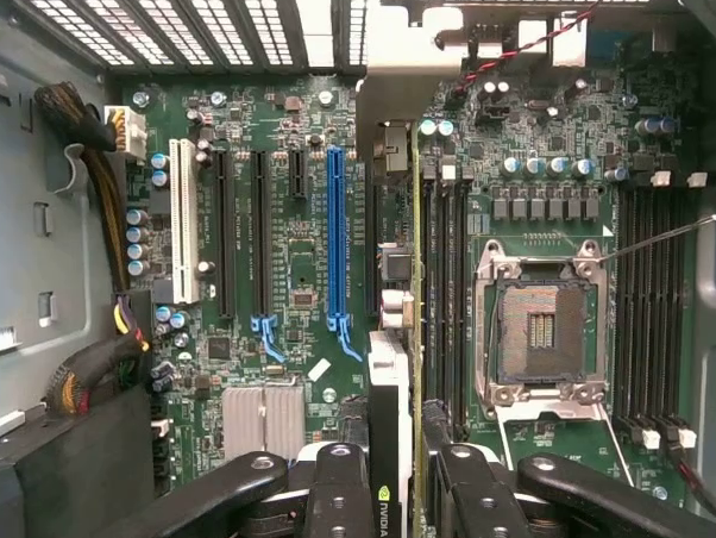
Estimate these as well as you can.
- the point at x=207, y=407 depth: 26.3 cm
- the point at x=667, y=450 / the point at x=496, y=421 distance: 9.5 cm
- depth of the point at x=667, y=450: 25.4 cm
